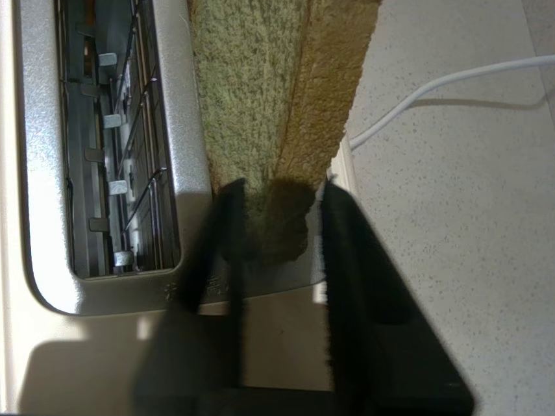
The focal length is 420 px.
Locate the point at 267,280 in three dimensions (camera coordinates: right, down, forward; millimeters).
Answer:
(-3, 21, 125)

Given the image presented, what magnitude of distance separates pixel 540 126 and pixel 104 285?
0.555m

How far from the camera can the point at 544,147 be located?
0.514 meters

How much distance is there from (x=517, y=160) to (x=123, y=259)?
1.509 ft

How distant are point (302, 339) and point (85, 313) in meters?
0.062

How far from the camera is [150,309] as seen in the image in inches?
4.38

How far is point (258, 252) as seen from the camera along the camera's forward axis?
0.123 m

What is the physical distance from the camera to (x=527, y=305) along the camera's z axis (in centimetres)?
43.4

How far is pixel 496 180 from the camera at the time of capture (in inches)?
18.17

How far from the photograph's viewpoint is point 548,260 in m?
0.466

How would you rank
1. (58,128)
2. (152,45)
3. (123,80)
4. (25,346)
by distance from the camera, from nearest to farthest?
1. (25,346)
2. (58,128)
3. (152,45)
4. (123,80)

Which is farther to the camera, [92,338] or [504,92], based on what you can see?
[504,92]

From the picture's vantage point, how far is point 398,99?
0.425 meters

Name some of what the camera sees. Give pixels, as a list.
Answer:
- bread (274, 76)
- white cord (443, 80)

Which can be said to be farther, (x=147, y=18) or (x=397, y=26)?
(x=397, y=26)

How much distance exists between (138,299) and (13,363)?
0.106 feet

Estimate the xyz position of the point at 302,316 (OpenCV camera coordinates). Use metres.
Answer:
(0.007, 0.033, 0.128)

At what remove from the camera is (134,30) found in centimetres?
16.7
